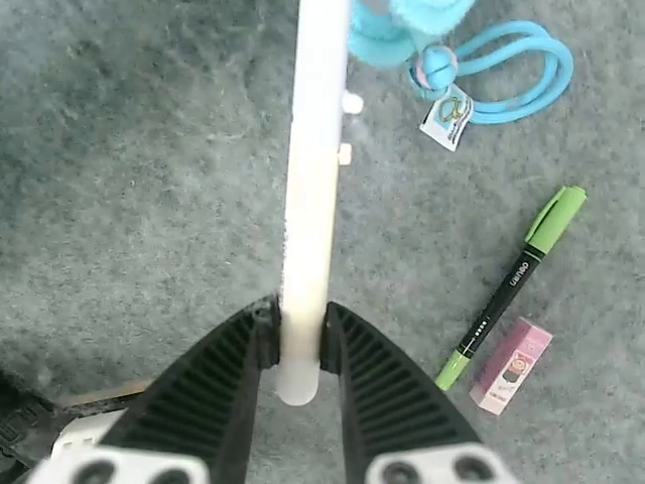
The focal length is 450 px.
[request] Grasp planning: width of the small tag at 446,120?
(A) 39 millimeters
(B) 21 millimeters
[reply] (B) 21 millimeters
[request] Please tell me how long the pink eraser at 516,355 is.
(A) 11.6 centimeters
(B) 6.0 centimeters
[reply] (B) 6.0 centimeters
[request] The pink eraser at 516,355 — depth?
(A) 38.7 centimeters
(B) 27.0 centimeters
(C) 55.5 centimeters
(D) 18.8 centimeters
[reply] (B) 27.0 centimeters
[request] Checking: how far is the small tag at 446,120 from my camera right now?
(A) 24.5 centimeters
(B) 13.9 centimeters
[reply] (A) 24.5 centimeters
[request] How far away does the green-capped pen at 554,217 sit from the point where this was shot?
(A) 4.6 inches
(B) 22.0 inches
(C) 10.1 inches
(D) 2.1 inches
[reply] (C) 10.1 inches
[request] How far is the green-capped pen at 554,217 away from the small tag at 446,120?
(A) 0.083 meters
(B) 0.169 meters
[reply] (A) 0.083 meters
